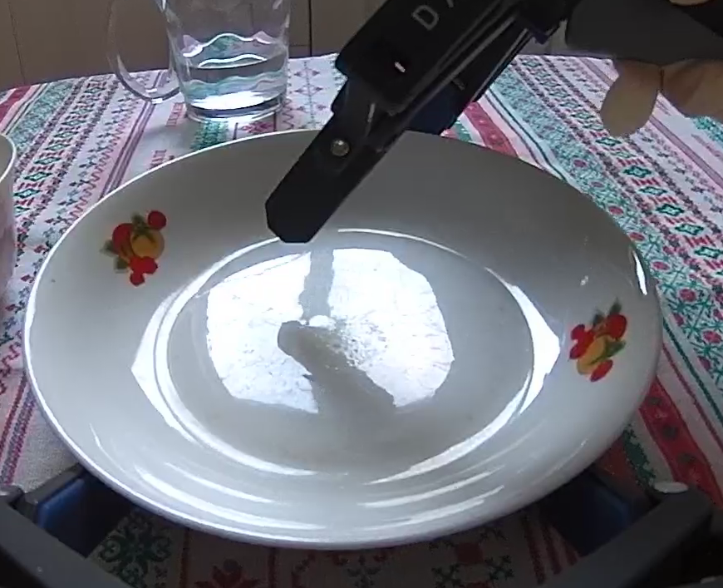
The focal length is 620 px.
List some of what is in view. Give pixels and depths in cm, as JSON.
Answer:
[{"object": "plate", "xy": [345, 343], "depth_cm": 19.1}]

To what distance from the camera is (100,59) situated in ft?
2.785

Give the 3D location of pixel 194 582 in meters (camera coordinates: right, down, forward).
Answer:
(-0.040, 0.069, 0.134)

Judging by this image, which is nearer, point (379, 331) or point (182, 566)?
point (182, 566)

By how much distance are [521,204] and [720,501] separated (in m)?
0.119

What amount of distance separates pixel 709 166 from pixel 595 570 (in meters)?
0.306

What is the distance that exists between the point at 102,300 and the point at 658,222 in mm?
233

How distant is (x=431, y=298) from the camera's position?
20.5 cm

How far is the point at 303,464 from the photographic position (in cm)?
15.7

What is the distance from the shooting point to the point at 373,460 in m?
0.158

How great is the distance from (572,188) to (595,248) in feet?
0.082

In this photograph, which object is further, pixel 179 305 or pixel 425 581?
pixel 179 305

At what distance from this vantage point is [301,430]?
0.166 metres

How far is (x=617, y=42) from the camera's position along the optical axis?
0.540 ft

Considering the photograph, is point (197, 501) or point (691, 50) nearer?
point (197, 501)

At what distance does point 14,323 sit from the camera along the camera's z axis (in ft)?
0.671

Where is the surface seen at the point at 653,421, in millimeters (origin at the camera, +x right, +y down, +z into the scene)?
(88, 38, 170)

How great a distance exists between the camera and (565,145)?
1.039 feet
